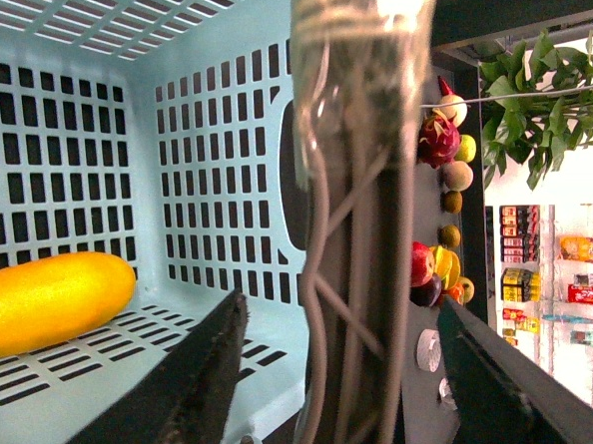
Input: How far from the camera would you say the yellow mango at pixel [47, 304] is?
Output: It's 24.4 centimeters away.
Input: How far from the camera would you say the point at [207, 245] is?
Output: Somewhere near 33.9 centimeters.
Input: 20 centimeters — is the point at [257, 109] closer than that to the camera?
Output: no
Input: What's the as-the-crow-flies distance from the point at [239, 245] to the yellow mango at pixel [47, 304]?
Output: I'd say 13.6 centimeters.
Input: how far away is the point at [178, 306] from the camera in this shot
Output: 35.6 centimeters or so.
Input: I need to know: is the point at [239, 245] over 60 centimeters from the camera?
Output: no
